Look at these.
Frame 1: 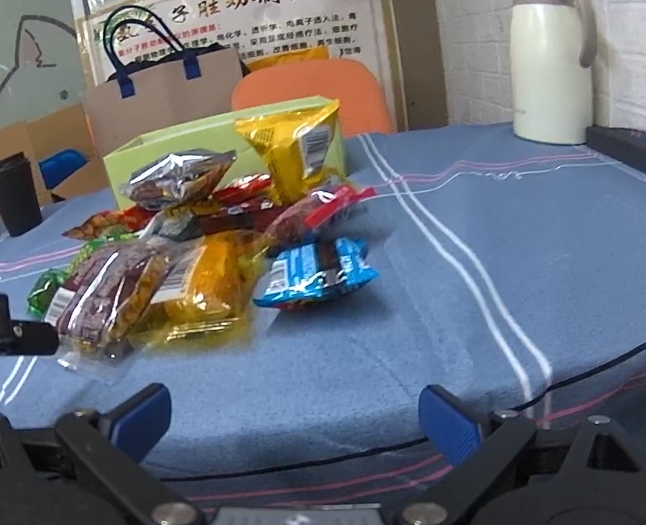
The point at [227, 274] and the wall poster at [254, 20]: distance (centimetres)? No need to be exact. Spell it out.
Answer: One hundred sixteen centimetres
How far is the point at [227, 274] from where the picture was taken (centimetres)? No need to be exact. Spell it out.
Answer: Twenty-six centimetres
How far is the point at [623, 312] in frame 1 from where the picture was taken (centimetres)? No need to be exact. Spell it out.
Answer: Twenty-one centimetres
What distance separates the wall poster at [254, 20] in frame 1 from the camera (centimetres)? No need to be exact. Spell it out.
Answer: One hundred fourteen centimetres
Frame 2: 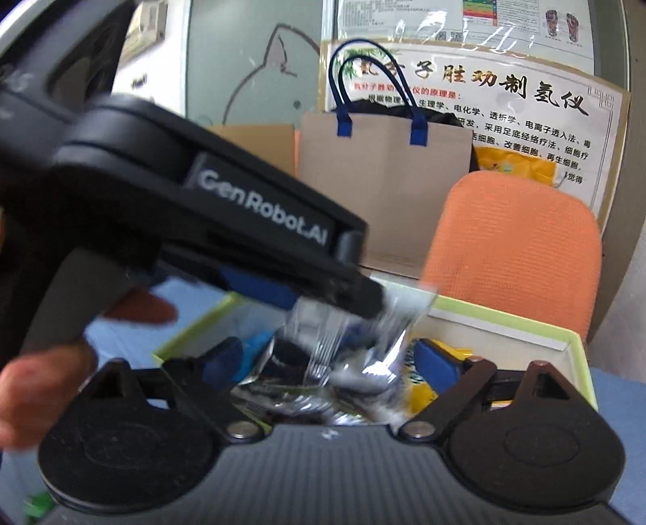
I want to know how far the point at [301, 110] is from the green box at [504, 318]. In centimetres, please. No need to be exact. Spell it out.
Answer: One hundred five centimetres
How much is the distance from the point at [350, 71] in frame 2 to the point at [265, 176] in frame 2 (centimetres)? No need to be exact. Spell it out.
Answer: Ninety-seven centimetres
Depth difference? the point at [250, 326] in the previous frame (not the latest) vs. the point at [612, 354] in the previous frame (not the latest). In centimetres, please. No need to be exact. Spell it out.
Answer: Eight centimetres
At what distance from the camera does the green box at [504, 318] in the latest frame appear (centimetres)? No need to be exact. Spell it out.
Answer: Twenty-two centimetres
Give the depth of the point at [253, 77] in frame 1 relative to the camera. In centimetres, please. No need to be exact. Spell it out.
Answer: Ninety-three centimetres
